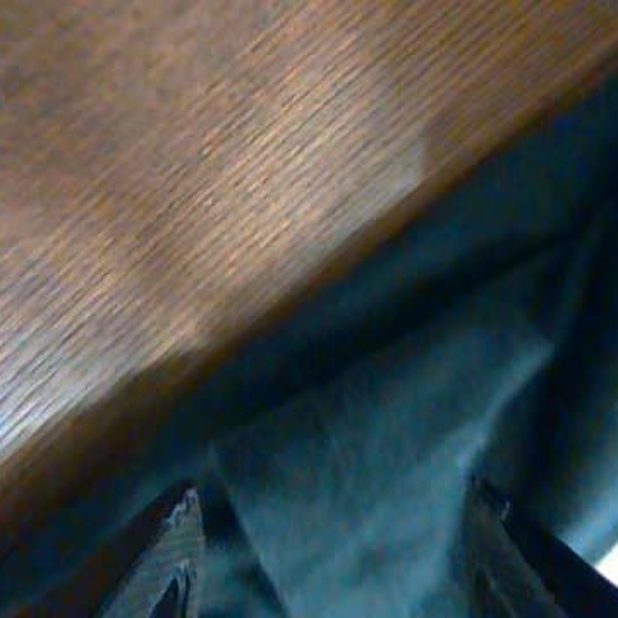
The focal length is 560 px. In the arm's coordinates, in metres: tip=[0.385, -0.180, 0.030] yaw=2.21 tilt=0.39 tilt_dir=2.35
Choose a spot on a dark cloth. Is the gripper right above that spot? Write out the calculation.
Dark cloth: pixel (587, 316)
Spot straight below the gripper: (268, 397)
Error right in the picture ≈ 0.086 m
Error up in the picture ≈ 0.010 m
Picture right, in the arm's axes = (cos(yaw), sin(yaw)) = (cos(2.21), sin(2.21)) = (-0.597, 0.803)
Picture up, in the arm's axes = (-sin(yaw), cos(yaw)) = (-0.803, -0.597)
Move = error right * picture right + error up * picture up = 0.086 * (-0.597, 0.803) + 0.010 * (-0.803, -0.597) = (-0.059, 0.063) m
Goal = tip + move = (0.385, -0.180) + (-0.059, 0.063) = (0.326, -0.117) m
Length of the move = sqrt((-0.059)^2 + 0.063^2) = 0.086 m
Lined up (within 0.02 m)? 0.086 >= 0.02, so no
